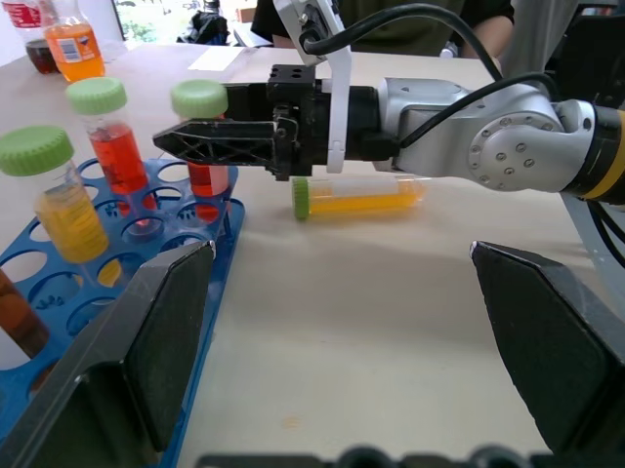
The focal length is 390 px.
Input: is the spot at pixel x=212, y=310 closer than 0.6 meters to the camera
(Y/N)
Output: Y
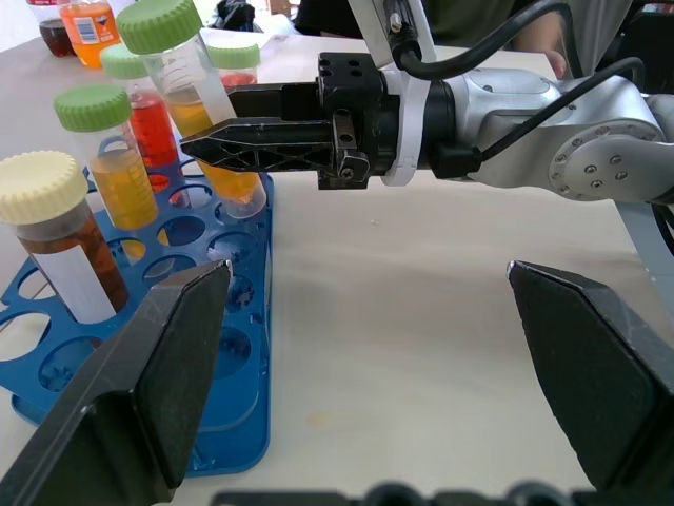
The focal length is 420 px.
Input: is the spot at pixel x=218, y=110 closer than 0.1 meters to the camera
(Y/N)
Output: N
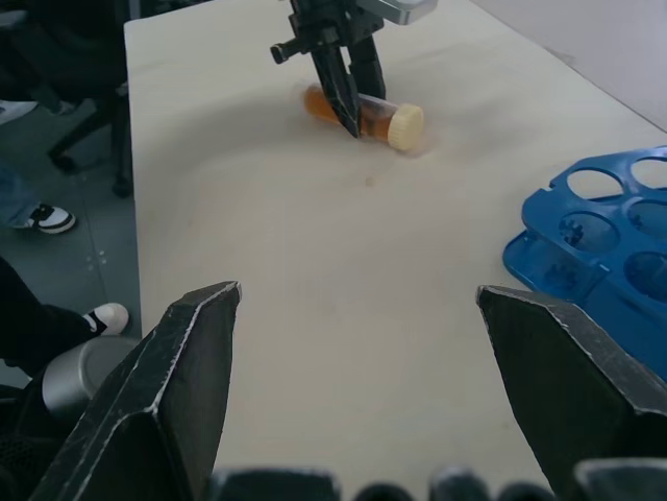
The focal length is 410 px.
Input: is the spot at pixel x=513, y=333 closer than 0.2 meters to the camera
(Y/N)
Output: Y
